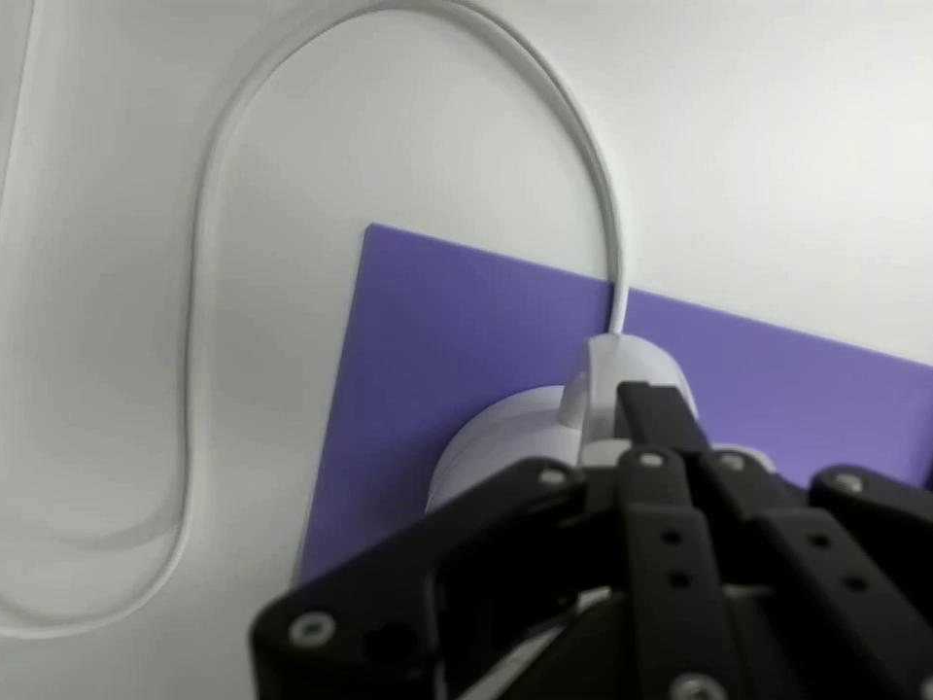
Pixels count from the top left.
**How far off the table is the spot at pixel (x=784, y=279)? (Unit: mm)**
0 mm

